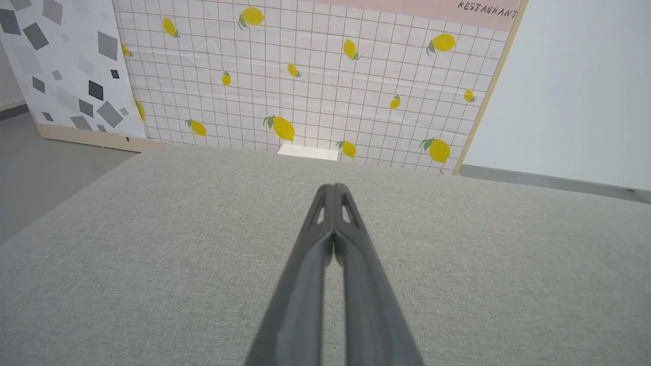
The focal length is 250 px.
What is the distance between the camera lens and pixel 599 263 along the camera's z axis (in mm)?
269

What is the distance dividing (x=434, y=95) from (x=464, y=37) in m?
0.184

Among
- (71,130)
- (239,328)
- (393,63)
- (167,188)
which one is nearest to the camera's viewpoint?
(239,328)

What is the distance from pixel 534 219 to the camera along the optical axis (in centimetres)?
33.4

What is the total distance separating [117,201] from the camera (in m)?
0.299

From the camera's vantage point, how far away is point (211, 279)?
0.214 metres

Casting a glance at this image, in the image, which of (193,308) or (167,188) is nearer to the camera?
(193,308)

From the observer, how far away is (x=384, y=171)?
42.3 cm

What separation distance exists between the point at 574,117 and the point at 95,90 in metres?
1.929

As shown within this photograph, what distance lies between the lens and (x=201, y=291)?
0.204m

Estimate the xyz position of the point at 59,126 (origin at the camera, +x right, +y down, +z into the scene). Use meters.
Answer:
(-1.148, -0.203, 1.023)

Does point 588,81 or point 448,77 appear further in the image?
point 588,81

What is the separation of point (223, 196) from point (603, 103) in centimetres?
146.0

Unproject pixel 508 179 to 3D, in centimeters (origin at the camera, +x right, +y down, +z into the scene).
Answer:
(86.3, 2.5, 115.2)

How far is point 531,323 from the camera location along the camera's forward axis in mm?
201

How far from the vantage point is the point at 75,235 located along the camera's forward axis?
0.247 metres

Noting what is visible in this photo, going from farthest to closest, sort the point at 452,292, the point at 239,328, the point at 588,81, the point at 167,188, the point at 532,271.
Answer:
the point at 588,81 > the point at 167,188 > the point at 532,271 > the point at 452,292 > the point at 239,328

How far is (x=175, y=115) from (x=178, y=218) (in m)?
0.841

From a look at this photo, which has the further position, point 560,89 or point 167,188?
point 560,89

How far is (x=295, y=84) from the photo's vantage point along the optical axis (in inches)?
33.74

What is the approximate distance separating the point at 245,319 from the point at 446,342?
153 mm

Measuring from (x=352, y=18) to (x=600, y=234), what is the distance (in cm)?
75.5

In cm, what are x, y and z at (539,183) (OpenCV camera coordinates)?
(100.9, 4.5, 114.4)
